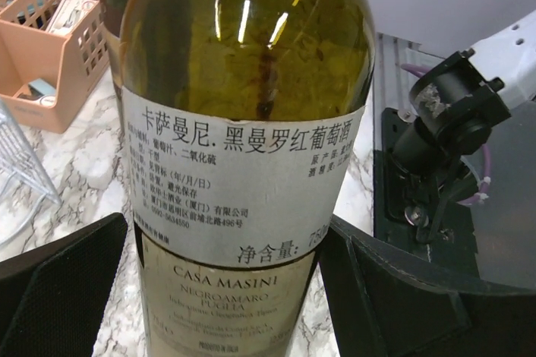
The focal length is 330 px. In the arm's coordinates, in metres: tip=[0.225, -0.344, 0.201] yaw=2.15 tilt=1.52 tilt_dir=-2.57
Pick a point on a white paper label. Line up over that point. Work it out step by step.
White paper label: pixel (236, 183)
Where the gripper would land: (197, 322)
Error right in the image ≈ -0.003 m
Error up in the image ≈ -0.028 m, ignoring height (the point only appears above the landing spot because of the viewpoint)
Image right, in the arm's axes = (cos(yaw), sin(yaw)) = (cos(2.15), sin(2.15)) = (-0.547, 0.837)
Image up, in the arm's axes = (-sin(yaw), cos(yaw)) = (-0.837, -0.547)
Move = error right · image right + error up · image up = -0.003 · (-0.547, 0.837) + (-0.028) · (-0.837, -0.547) = (0.025, 0.013) m
New position = tip + move = (0.225, -0.344) + (0.025, 0.013) = (0.250, -0.331) m
Distance to move = √(0.025² + 0.013²) = 0.028 m
Lined up already (within 0.02 m)? 0.028 ≥ 0.02, so no
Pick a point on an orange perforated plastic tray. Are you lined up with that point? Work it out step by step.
Orange perforated plastic tray: pixel (24, 76)
Where the gripper would land: (197, 322)
Error right in the image ≈ -0.235 m
Error up in the image ≈ 0.273 m
Image right, in the arm's axes = (cos(yaw), sin(yaw)) = (cos(2.15), sin(2.15)) = (-0.547, 0.837)
Image up, in the arm's axes = (-sin(yaw), cos(yaw)) = (-0.837, -0.547)
Move = error right · image right + error up · image up = -0.235 · (-0.547, 0.837) + 0.273 · (-0.837, -0.547) = (-0.100, -0.346) m
New position = tip + move = (0.225, -0.344) + (-0.100, -0.346) = (0.125, -0.690) m
Distance to move = √((-0.100)² + (-0.346)²) = 0.360 m
Lined up (within 0.02 m)? 0.360 ≥ 0.02, so no
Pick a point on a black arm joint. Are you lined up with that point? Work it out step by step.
Black arm joint: pixel (449, 118)
Where the gripper would land: (197, 322)
Error right in the image ≈ 0.236 m
Error up in the image ≈ 0.171 m
Image right, in the arm's axes = (cos(yaw), sin(yaw)) = (cos(2.15), sin(2.15)) = (-0.547, 0.837)
Image up, in the arm's axes = (-sin(yaw), cos(yaw)) = (-0.837, -0.547)
Move = error right · image right + error up · image up = 0.236 · (-0.547, 0.837) + 0.171 · (-0.837, -0.547) = (-0.272, 0.104) m
New position = tip + move = (0.225, -0.344) + (-0.272, 0.104) = (-0.047, -0.240) m
Distance to move = √((-0.272)² + 0.104²) = 0.291 m
Lined up (within 0.02 m)? 0.291 ≥ 0.02, so no
